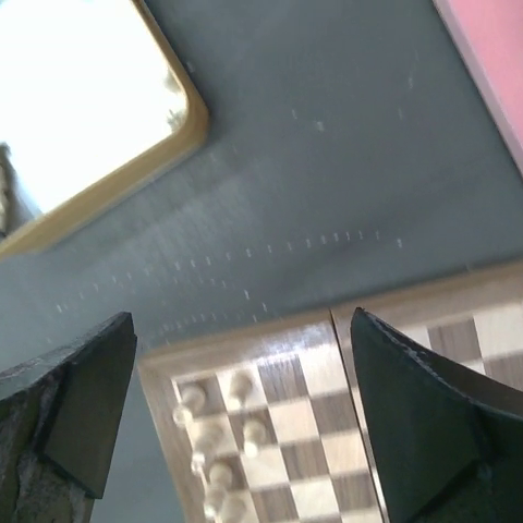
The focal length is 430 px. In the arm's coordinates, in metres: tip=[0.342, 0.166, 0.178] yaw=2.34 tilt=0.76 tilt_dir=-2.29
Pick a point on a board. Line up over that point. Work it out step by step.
Board: at (454, 339)
Where the gripper would land: (264, 266)
Error right in the image ≈ 0.127 m
Error up in the image ≈ -0.042 m
Image right, in the arm's axes = (cos(yaw), sin(yaw)) = (cos(2.34), sin(2.34)) = (-0.696, 0.718)
Image up, in the arm's axes = (-sin(yaw), cos(yaw)) = (-0.718, -0.696)
Move = error right × image right + error up × image up = 0.127 × (-0.696, 0.718) + (-0.042) × (-0.718, -0.696) = (-0.058, 0.120) m
Target = tip + move = (0.342, 0.166) + (-0.058, 0.120) = (0.284, 0.286) m
Distance to move = √((-0.058)² + 0.120²) = 0.133 m
Lined up before moving (within 0.02 m)? 0.133 ≥ 0.02, so no
